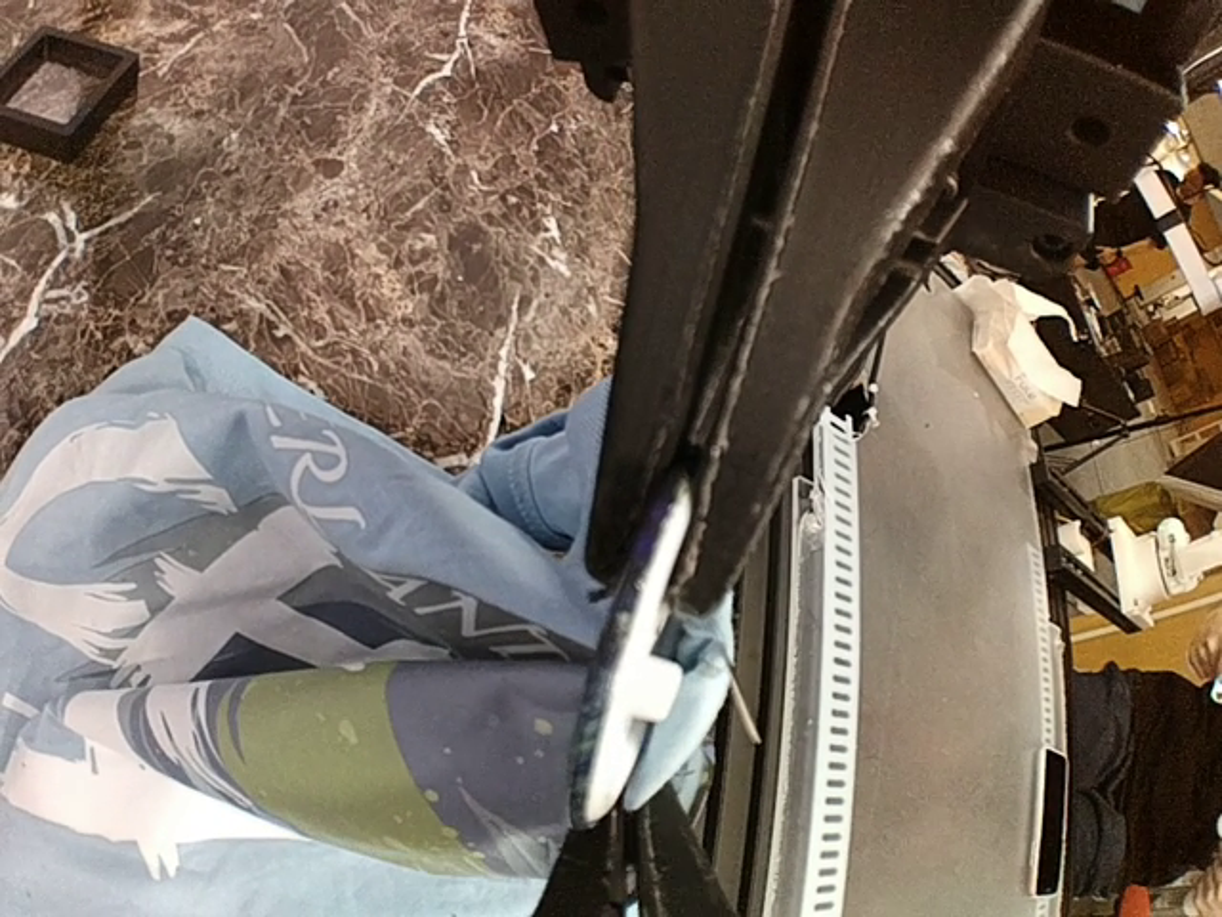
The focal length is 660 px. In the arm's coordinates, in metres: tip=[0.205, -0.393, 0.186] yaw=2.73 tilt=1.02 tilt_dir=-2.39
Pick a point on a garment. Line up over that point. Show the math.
Garment: pixel (294, 650)
Spot straight below the gripper: (374, 773)
Gap right in the image ~ -0.041 m
Gap up in the image ~ 0.033 m
Image right, in the arm's axes = (cos(yaw), sin(yaw)) = (cos(2.73), sin(2.73)) = (-0.916, 0.400)
Image up, in the arm's axes = (-sin(yaw), cos(yaw)) = (-0.400, -0.916)
Move = gap right * image right + gap up * image up = -0.041 * (-0.916, 0.400) + 0.033 * (-0.400, -0.916) = (0.024, -0.047) m
Goal = tip + move = (0.205, -0.393) + (0.024, -0.047) = (0.229, -0.440) m
Length of the move = sqrt(0.024**2 + (-0.047)**2) = 0.053 m
Lined up to begin with (within 0.02 m)? 0.053 >= 0.02, so no
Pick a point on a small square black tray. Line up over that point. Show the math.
Small square black tray: pixel (111, 65)
Spot straight below the gripper: (374, 773)
Gap right in the image ~ -0.211 m
Gap up in the image ~ 0.291 m
Image right, in the arm's axes = (cos(yaw), sin(yaw)) = (cos(2.73), sin(2.73)) = (-0.916, 0.400)
Image up, in the arm's axes = (-sin(yaw), cos(yaw)) = (-0.400, -0.916)
Move = gap right * image right + gap up * image up = -0.211 * (-0.916, 0.400) + 0.291 * (-0.400, -0.916) = (0.077, -0.351) m
Goal = tip + move = (0.205, -0.393) + (0.077, -0.351) = (0.282, -0.744) m
Length of the move = sqrt(0.077**2 + (-0.351)**2) = 0.359 m
Lined up to begin with (within 0.02 m)? 0.359 >= 0.02, so no
